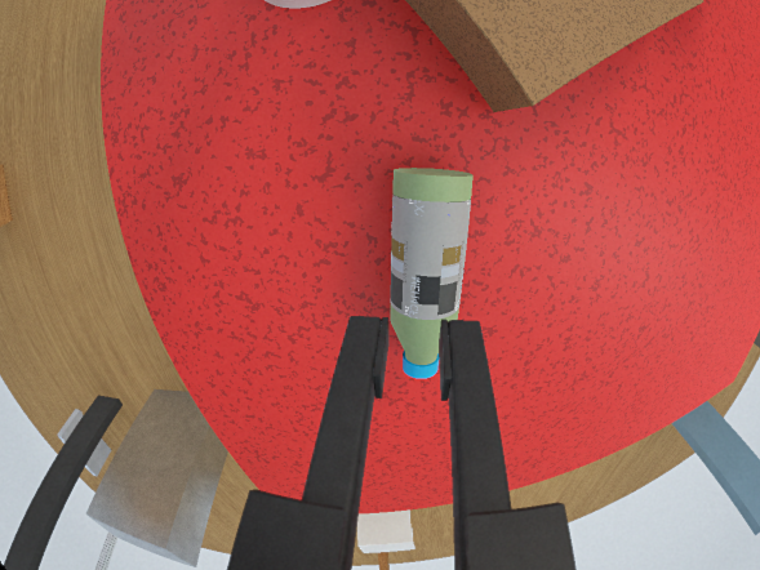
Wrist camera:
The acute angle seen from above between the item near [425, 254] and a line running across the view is 90 deg.
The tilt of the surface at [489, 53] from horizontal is 89 deg.
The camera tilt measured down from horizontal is 64 deg.
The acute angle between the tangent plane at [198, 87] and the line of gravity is 90 deg.
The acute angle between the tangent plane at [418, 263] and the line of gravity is 66 deg.
